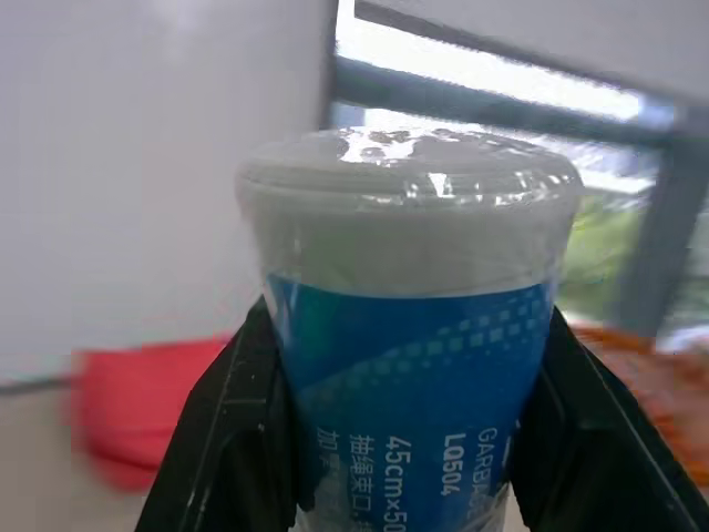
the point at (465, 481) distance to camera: 6.3 centimeters
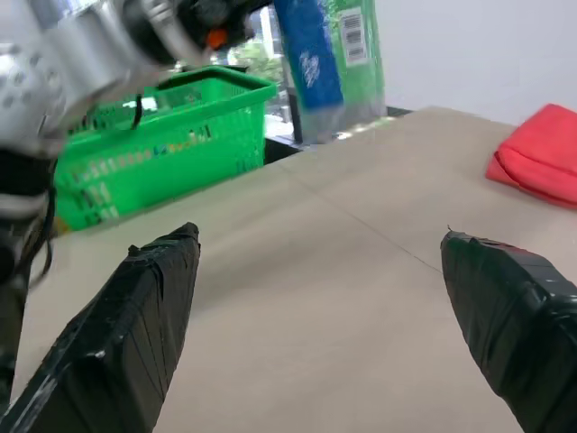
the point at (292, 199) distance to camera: 48.8 centimeters
